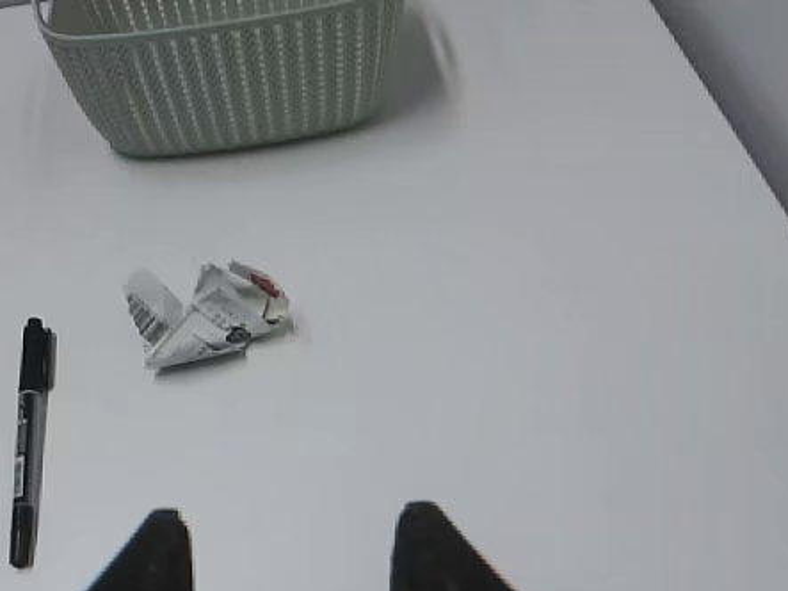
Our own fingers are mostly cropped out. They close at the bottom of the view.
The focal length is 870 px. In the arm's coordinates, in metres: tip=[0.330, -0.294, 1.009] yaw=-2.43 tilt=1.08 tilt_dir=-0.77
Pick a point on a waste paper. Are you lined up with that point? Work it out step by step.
Waste paper: at (201, 315)
Spot straight below the gripper: below the image
Gap right in the image ≈ -0.073 m
Gap up in the image ≈ 0.240 m
Image right, in the arm's axes = (cos(yaw), sin(yaw)) = (cos(-2.43), sin(-2.43)) = (-0.757, -0.653)
Image up, in the arm's axes = (-sin(yaw), cos(yaw)) = (0.653, -0.757)
Move = gap right × image right + gap up × image up = -0.073 × (-0.757, -0.653) + 0.240 × (0.653, -0.757) = (0.212, -0.134) m
Target = tip + move = (0.330, -0.294) + (0.212, -0.134) = (0.542, -0.428) m
Length of the move = √(0.212² + (-0.134)²) = 0.251 m
Lined up (within 0.02 m)? 0.251 ≥ 0.02, so no
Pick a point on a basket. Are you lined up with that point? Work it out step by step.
Basket: at (219, 68)
Spot straight below the gripper: below the image
Gap right in the image ≈ -0.058 m
Gap up in the image ≈ 0.371 m
Image right, in the arm's axes = (cos(yaw), sin(yaw)) = (cos(-2.43), sin(-2.43)) = (-0.757, -0.653)
Image up, in the arm's axes = (-sin(yaw), cos(yaw)) = (0.653, -0.757)
Move = gap right × image right + gap up × image up = -0.058 × (-0.757, -0.653) + 0.371 × (0.653, -0.757) = (0.286, -0.243) m
Target = tip + move = (0.330, -0.294) + (0.286, -0.243) = (0.616, -0.537) m
Length of the move = √(0.286² + (-0.243)²) = 0.375 m
Lined up (within 0.02 m)? 0.375 ≥ 0.02, so no
